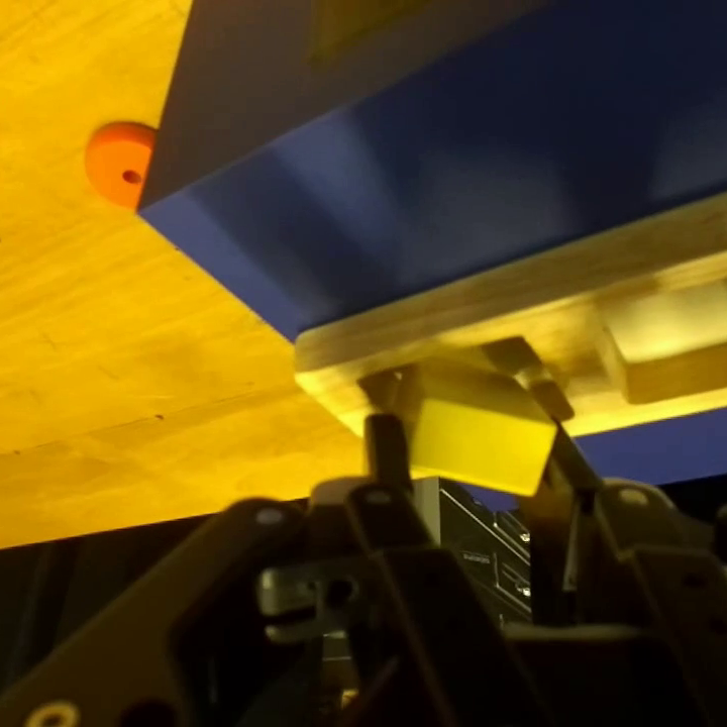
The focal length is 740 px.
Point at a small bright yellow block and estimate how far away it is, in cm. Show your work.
Location: (482, 430)
Opposite edges: (395, 408), (553, 444)
Size in the image = √((553 - 395)² + (444 - 408)²) = 162 px
Actual size ≈ 3.4 cm
Depth = focal length · actual size / size in the image = 740 · 3.4 / 162 = 15.5 cm
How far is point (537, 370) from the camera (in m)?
0.163
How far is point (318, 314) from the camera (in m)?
0.170
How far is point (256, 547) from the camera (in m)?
0.110
